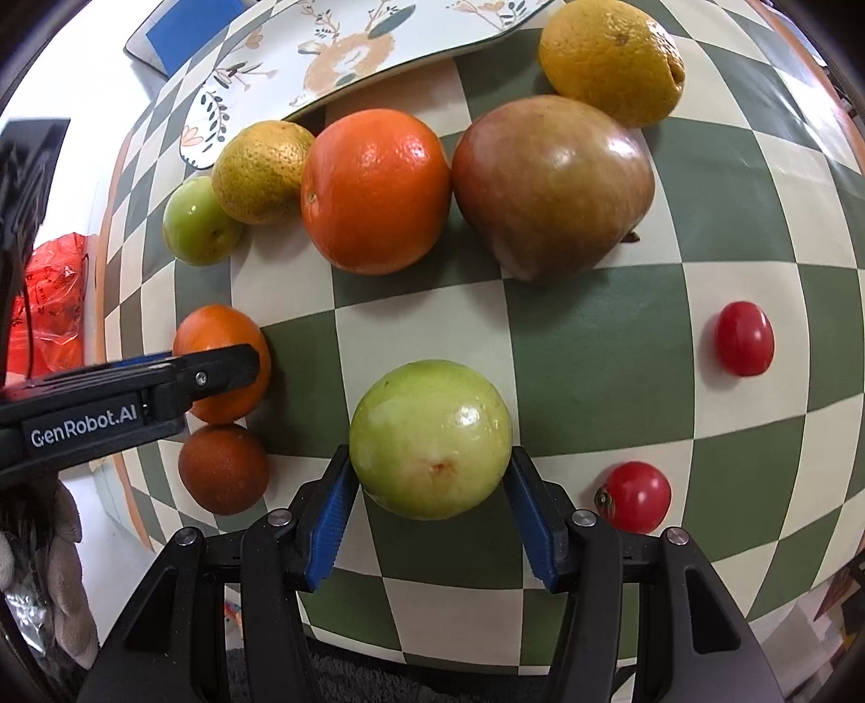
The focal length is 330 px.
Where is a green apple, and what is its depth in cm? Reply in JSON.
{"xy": [431, 438], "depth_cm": 7.6}
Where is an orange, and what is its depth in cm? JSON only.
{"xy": [377, 174], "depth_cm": 7.3}
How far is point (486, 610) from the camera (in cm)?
12.3
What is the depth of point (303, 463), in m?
0.146
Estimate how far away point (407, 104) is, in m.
0.112
